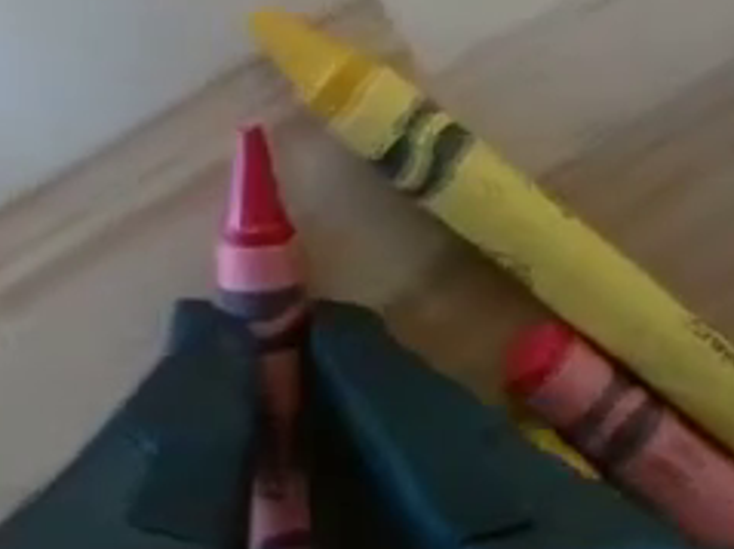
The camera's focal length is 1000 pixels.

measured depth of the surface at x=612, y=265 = 9.1 cm
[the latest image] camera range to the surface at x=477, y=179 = 8.9 cm
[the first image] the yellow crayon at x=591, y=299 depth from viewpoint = 9.1 cm
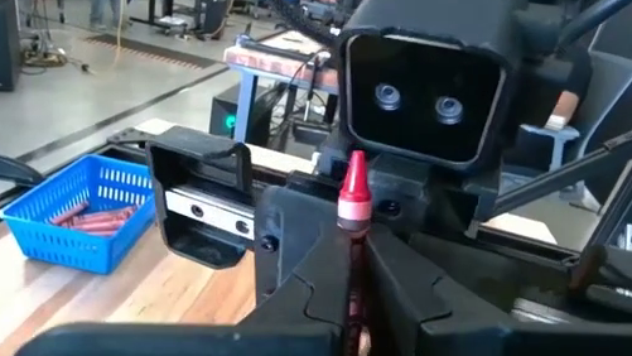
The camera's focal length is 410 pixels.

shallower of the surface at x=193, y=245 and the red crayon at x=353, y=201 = the red crayon at x=353, y=201
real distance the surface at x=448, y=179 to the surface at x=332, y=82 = 147.2 cm
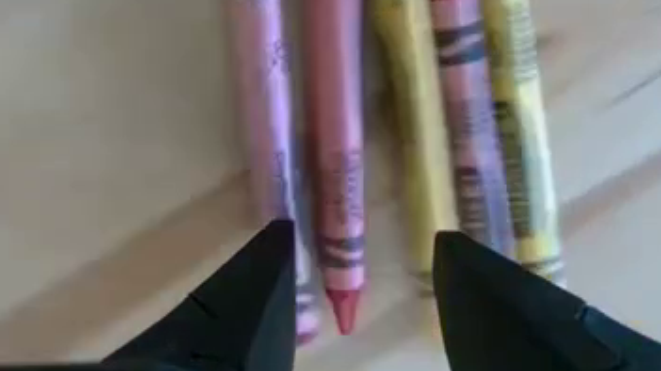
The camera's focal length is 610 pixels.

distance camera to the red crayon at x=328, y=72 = 10.4 cm
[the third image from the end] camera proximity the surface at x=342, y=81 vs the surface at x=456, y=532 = the surface at x=456, y=532
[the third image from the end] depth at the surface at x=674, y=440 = 9.6 cm
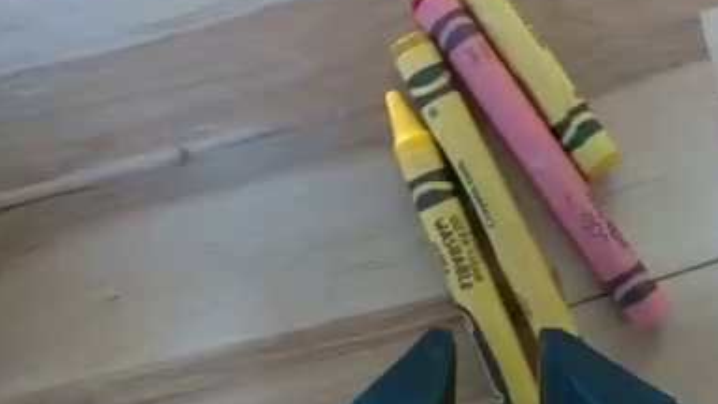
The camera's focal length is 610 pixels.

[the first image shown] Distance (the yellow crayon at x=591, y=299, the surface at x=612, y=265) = 0.3 cm
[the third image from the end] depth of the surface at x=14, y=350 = 32.7 cm
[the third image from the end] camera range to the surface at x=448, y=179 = 13.5 cm
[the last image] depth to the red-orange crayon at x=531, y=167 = 11.5 cm
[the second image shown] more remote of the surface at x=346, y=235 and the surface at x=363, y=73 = the surface at x=363, y=73
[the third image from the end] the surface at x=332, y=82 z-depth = 156.1 cm
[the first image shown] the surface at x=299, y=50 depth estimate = 8.9 cm
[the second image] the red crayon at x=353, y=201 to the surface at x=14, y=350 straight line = 36.4 cm
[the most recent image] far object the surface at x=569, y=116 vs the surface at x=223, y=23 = the surface at x=223, y=23
